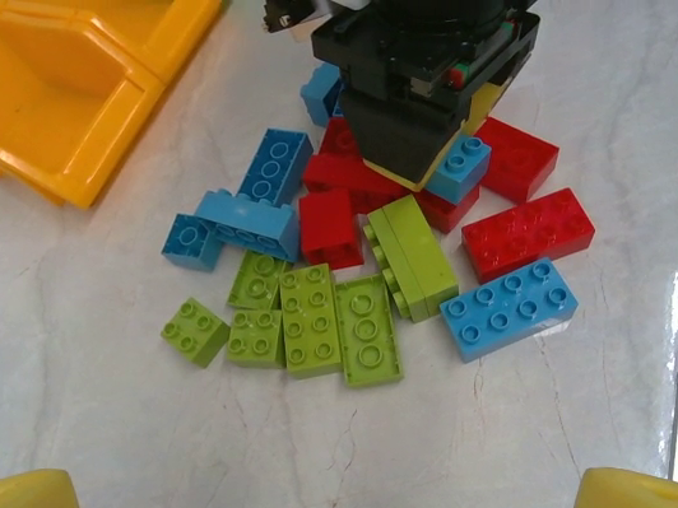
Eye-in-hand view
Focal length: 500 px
If this photo were rotated 180 degrees, which side would the small blue brick located at x=463, y=166 be on, right or left?

left

Scrolling through this picture from its upper end, which of the green brick located at x=370, y=349 or the small blue brick located at x=463, y=166 do you come across first?

the small blue brick

